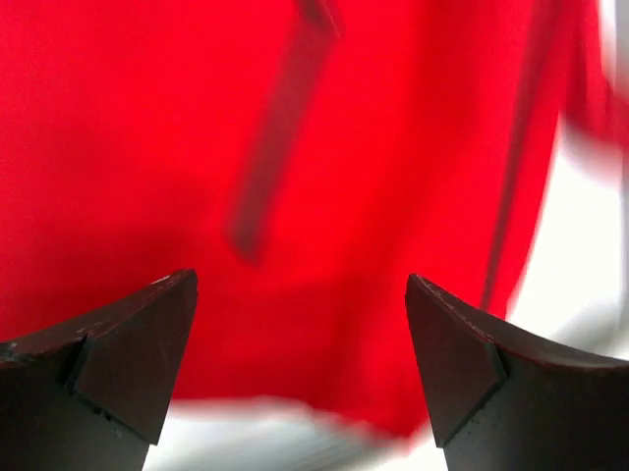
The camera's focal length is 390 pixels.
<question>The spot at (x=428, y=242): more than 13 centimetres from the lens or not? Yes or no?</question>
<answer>Yes</answer>
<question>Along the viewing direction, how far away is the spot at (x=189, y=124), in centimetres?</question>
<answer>20.9 centimetres from the camera.</answer>
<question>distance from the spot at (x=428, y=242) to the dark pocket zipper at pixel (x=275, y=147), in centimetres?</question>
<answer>Best guess: 13.6 centimetres.</answer>
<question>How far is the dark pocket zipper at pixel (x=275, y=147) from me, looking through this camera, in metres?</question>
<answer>Roughly 0.238 metres.</answer>
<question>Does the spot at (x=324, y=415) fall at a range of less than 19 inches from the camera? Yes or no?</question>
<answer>Yes</answer>
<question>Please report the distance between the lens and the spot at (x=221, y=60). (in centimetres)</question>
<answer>Around 21.8 centimetres.</answer>
